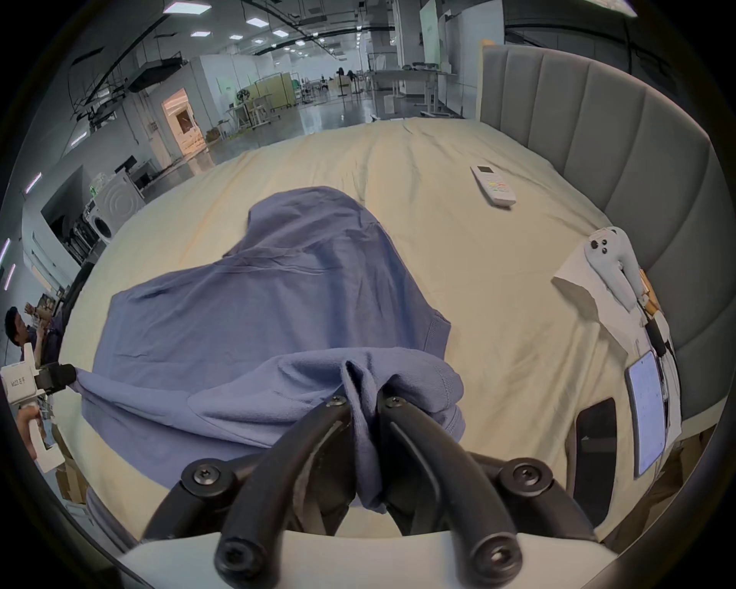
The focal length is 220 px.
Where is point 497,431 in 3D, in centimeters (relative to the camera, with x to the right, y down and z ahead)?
(10.7, 11.3, 13.6)

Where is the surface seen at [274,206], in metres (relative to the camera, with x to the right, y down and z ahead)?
(-0.143, -0.135, 0.296)

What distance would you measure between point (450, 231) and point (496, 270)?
0.080m

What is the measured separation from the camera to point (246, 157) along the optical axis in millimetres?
607

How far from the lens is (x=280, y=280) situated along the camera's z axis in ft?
0.784

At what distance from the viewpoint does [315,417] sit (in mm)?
76

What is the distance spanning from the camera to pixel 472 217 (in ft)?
0.905

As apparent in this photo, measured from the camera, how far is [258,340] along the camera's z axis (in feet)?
0.664

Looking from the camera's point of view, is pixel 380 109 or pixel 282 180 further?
pixel 380 109

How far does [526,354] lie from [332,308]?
0.644ft

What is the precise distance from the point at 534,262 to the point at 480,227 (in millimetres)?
88

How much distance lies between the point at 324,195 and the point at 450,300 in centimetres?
23.9

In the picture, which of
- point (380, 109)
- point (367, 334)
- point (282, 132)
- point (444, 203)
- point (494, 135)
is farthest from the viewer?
point (282, 132)

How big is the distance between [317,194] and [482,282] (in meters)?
0.263

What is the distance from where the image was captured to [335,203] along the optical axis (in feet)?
0.972

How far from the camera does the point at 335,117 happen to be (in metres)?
2.860

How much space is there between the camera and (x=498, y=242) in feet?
0.809

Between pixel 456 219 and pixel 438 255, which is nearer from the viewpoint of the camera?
pixel 438 255

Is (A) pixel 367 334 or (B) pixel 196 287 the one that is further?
(B) pixel 196 287

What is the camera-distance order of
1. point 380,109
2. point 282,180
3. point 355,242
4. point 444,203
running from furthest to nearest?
point 380,109 → point 282,180 → point 444,203 → point 355,242

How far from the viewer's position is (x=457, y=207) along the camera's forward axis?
0.292m

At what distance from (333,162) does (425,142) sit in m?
0.249

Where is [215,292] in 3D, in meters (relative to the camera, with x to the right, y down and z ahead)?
(-0.204, -0.004, 0.245)
